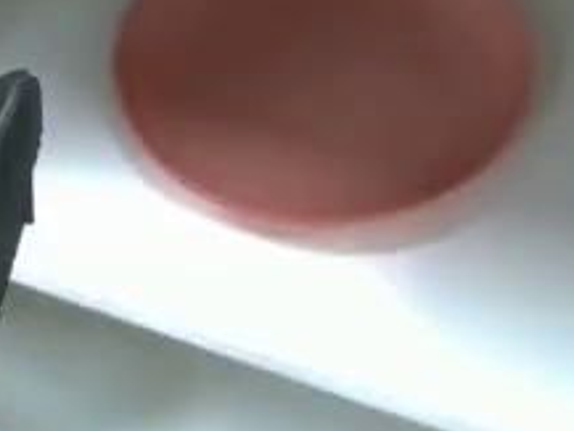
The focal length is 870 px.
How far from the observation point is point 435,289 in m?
0.311

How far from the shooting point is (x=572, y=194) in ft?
1.092

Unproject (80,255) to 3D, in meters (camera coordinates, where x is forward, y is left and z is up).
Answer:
(0.325, 0.077, -0.014)

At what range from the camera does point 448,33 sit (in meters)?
0.352

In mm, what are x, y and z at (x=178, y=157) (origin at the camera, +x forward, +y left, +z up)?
(329, 41, 23)

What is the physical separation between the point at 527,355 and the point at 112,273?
0.491 ft

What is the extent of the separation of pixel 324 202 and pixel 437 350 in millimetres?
66

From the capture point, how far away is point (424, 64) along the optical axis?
34.8 cm

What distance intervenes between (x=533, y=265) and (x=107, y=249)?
0.516 feet

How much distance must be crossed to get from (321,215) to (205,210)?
47 millimetres

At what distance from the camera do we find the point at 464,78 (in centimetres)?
34.4

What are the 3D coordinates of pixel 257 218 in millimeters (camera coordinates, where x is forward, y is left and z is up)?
(314, 10, 0)

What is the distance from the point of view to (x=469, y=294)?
1.014 ft

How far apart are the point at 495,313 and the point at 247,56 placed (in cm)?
14.5

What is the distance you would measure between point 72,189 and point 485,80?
170 mm

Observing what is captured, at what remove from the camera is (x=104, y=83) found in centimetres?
37.4

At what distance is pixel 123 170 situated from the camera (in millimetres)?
346

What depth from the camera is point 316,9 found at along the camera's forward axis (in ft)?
1.189
